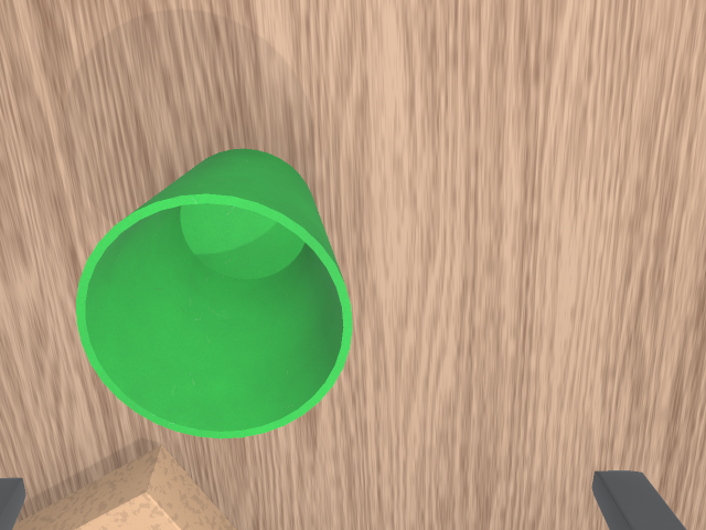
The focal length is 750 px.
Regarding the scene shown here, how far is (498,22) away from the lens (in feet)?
0.990

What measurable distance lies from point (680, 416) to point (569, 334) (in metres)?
0.076

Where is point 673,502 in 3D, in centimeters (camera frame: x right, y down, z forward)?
(16.7, 12.4, 40.4)

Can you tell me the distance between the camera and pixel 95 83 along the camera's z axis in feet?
1.005

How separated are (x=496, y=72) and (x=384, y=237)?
84 millimetres

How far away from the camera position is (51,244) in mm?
335

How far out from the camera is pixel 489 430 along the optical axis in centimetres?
38.2

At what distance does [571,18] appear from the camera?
30.2 centimetres

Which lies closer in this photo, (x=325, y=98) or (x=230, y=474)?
(x=325, y=98)

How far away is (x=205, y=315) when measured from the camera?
0.311m

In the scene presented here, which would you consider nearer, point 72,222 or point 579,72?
point 579,72

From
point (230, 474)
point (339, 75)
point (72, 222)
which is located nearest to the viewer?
point (339, 75)

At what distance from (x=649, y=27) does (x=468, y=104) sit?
0.246 ft

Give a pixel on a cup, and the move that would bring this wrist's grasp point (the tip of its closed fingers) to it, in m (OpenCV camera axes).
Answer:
[218,301], offset (-0.051, -0.018, 0.205)

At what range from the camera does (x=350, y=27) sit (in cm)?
30.1

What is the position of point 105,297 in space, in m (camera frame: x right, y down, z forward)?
(-0.085, 0.011, 0.254)

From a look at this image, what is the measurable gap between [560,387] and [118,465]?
22.8cm

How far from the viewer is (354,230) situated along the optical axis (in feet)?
1.103
